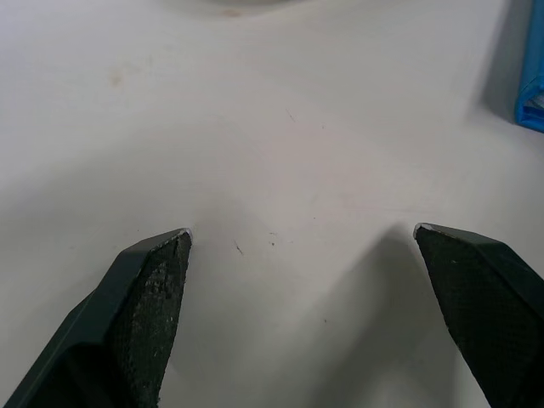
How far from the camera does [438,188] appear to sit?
12.0 cm

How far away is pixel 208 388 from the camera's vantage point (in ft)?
0.276

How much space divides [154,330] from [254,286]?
3.5 cm

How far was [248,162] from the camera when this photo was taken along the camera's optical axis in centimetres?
12.5

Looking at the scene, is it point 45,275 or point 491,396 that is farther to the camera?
point 45,275

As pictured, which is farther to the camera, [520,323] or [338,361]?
[338,361]

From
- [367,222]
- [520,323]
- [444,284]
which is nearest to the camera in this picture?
[520,323]

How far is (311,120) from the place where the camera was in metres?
0.138

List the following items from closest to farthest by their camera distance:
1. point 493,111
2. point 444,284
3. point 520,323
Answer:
1. point 520,323
2. point 444,284
3. point 493,111

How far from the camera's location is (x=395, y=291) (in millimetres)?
99

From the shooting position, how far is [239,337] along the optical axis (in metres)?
0.092

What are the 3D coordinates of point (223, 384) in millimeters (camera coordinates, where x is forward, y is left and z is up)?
(85, 13, -47)

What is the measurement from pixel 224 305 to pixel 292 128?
7.4 centimetres

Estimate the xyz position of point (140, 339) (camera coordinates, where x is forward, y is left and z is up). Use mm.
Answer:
(65, 26, -27)

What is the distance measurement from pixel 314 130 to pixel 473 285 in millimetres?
83

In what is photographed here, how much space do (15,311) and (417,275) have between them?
0.387ft

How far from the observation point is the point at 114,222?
10.9 cm

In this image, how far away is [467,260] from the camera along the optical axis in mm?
75

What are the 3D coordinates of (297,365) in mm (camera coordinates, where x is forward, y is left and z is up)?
(88, -6, -44)

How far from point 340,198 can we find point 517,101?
0.322 ft

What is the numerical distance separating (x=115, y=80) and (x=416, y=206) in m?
0.141

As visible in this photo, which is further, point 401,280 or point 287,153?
point 287,153

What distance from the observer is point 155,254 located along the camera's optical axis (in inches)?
2.93
